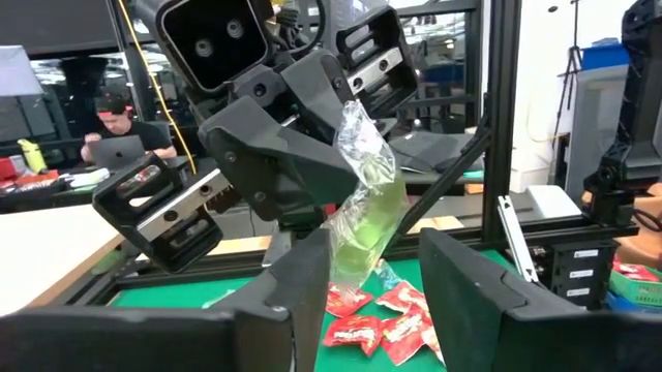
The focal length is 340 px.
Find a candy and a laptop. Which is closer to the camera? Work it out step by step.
Candy: pixel (355, 330), depth ≈ 44.6 cm
Laptop: pixel (116, 151), depth ≈ 207.9 cm
Comparison: 44.6 < 207.9
Closer to the camera: candy
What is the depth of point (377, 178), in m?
0.12
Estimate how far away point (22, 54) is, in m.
2.58
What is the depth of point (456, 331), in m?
0.08
